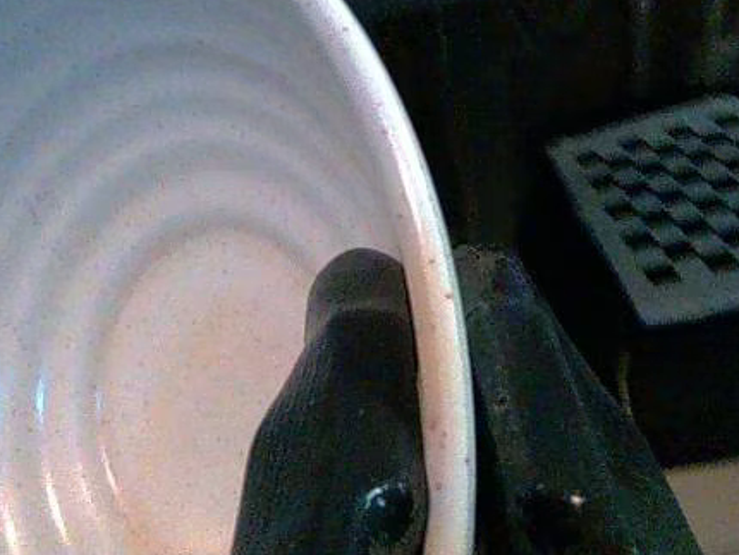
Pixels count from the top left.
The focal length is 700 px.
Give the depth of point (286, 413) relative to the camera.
6.7 cm
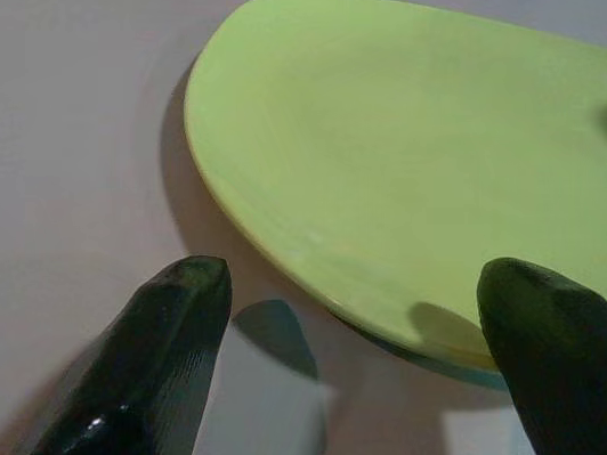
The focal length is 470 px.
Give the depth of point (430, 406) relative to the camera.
11.0 cm
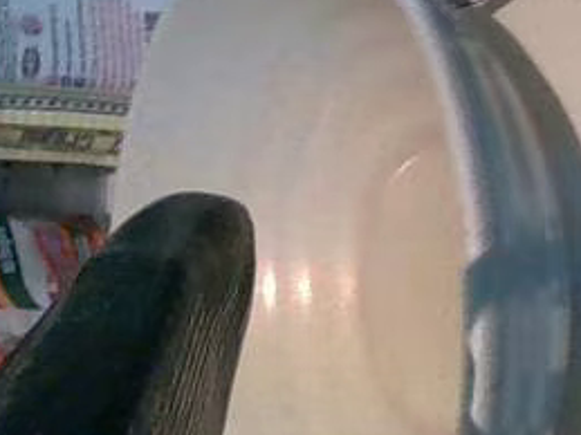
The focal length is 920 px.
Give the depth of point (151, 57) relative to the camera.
23.8 cm
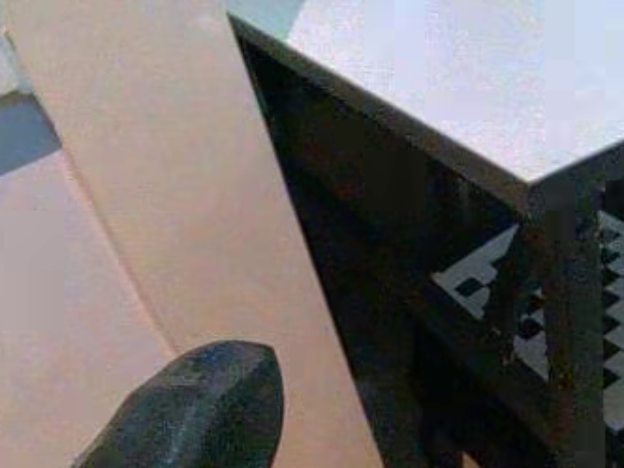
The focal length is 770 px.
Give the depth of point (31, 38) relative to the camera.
36.7 cm
